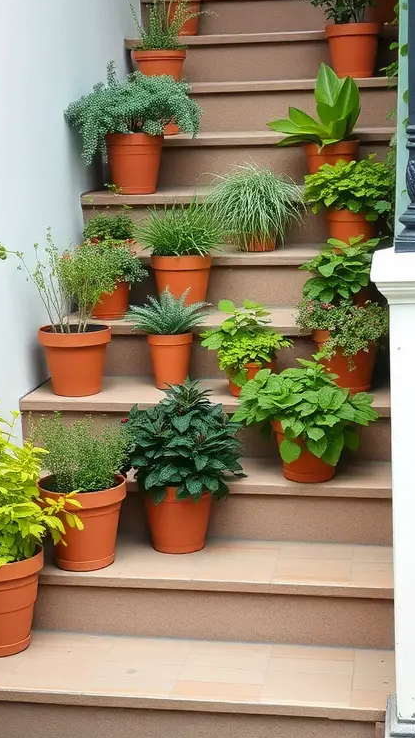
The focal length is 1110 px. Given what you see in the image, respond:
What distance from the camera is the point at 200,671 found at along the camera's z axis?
122 inches

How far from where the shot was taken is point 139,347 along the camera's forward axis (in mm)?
4141

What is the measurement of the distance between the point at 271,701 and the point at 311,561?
0.56 m

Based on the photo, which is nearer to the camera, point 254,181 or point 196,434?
point 196,434

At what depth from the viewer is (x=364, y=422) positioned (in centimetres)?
340

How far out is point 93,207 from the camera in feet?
15.0

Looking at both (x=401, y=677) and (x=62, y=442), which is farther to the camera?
(x=62, y=442)

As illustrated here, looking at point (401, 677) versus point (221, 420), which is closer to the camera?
point (401, 677)

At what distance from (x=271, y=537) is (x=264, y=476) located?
0.20m

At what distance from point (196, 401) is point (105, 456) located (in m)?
0.35

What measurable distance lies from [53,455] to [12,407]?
48 cm

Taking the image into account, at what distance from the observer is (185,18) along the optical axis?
5.41 meters

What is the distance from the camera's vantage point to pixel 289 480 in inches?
140

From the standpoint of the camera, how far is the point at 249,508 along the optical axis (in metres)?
3.58

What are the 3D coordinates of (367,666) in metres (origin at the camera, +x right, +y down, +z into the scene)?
(0.44, 0.82, 3.10)

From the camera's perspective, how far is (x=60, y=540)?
131 inches

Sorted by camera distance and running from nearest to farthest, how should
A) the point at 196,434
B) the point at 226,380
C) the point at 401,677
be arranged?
the point at 401,677
the point at 196,434
the point at 226,380

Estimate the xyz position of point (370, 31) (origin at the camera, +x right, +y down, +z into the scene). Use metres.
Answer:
(0.71, -1.46, 4.82)

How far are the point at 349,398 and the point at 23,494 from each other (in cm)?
106

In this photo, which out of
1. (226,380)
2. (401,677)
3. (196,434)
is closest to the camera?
(401,677)

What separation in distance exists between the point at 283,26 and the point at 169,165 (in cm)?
116

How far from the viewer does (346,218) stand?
13.7 feet

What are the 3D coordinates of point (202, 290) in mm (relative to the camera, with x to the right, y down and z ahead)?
(-19, -294, 4172)
